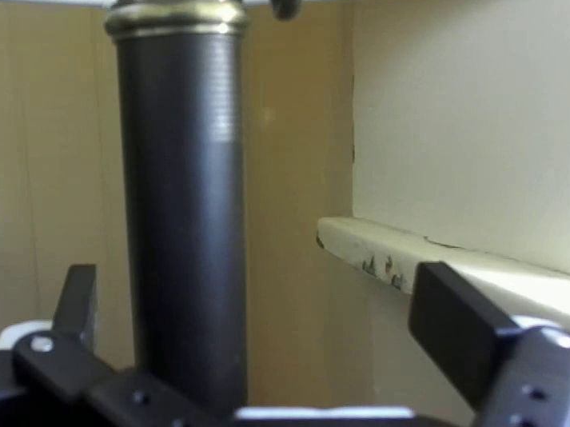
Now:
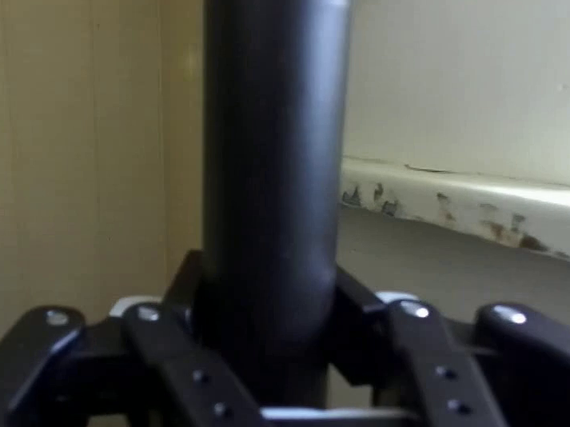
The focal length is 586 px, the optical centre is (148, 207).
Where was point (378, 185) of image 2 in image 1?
[388, 258]
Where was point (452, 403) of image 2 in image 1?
on the gripper
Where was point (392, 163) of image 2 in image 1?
[415, 234]
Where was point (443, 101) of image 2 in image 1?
[455, 178]
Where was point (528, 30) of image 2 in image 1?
[522, 115]
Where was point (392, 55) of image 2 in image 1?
[412, 129]
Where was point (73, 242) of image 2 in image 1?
hidden
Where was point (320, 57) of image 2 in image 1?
[207, 186]
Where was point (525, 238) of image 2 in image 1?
hidden
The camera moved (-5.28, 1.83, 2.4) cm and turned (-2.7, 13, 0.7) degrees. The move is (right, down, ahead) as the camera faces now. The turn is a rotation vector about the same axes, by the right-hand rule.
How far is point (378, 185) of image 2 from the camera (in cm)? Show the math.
Match in image 1: (388, 258)
Lens distortion: small
Corrected for the turn = (388, 258) rotated by (2.7, -13, -0.7) degrees = (244, 226)
Shift in x = 244 - 378 = -134 px
Pixels from centre = 244 - 148 = 96 px
Depth = (focal length · move right - pixels from centre · move ahead) / shift = (586 · (-5.28) - 96 · 2.4) / (-134) = (-3094.08 - 230.4) / (-134) = -3324.48 / (-134) = 24.8 cm
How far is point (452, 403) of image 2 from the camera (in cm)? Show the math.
Match in image 1: it moves with the camera, so can't triangulate
Estimated depth ≈ 8.9 cm
